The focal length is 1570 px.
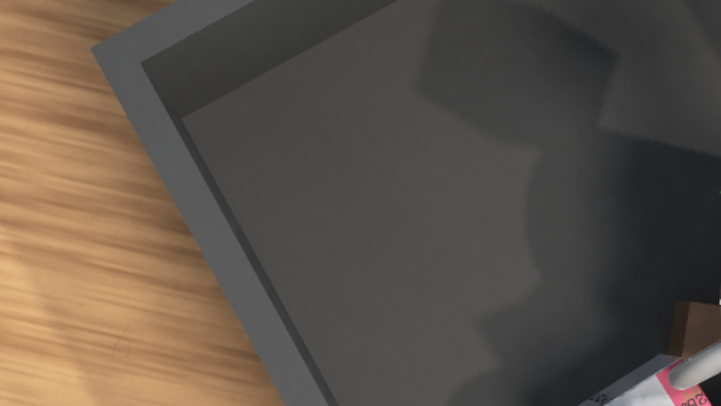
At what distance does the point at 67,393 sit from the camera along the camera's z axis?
0.698 m

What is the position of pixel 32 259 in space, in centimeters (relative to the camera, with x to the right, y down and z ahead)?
(-14.8, 2.5, 70.1)

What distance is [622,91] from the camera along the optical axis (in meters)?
0.710

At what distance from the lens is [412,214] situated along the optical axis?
2.310ft

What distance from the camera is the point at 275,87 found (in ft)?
2.316

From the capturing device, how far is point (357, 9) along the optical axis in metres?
0.675

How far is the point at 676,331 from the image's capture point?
69.4 cm

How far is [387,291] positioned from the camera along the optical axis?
702 mm

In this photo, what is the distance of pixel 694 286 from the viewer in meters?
0.706

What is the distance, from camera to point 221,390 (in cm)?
70.0
